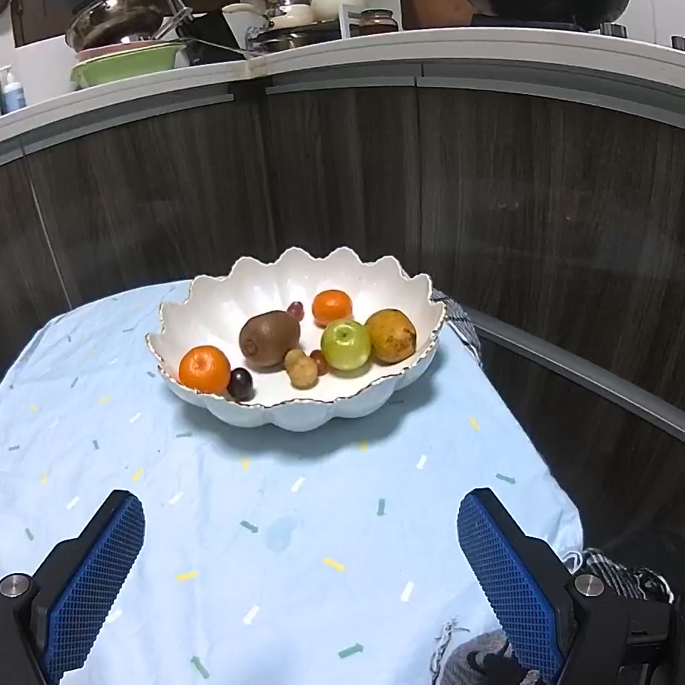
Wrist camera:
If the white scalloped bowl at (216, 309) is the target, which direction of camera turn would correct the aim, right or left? Left
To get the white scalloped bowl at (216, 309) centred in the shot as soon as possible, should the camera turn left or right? Left
